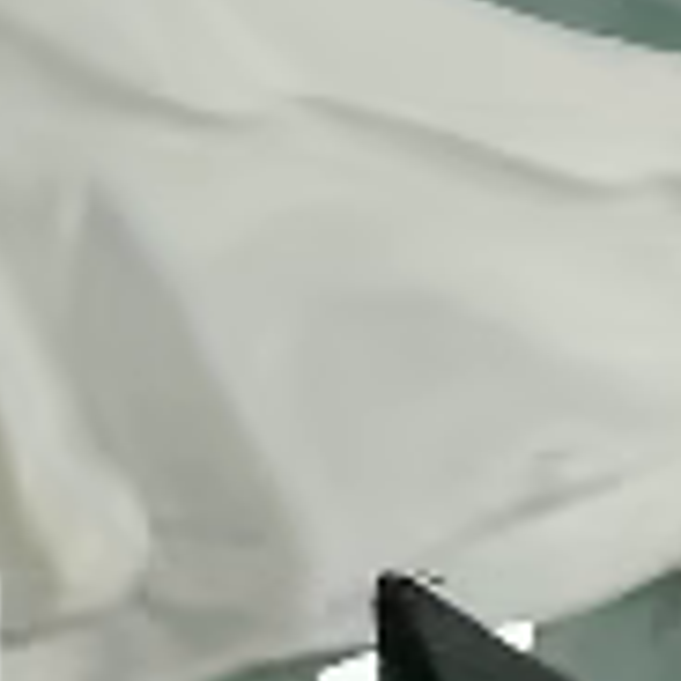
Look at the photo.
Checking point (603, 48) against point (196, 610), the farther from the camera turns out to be point (603, 48).
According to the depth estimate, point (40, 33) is 24.0 cm from the camera.
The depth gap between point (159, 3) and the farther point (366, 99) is 6.2 cm.
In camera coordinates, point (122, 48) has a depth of 25.5 cm.
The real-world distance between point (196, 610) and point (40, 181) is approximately 9.4 cm.
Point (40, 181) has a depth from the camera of 25.2 cm.
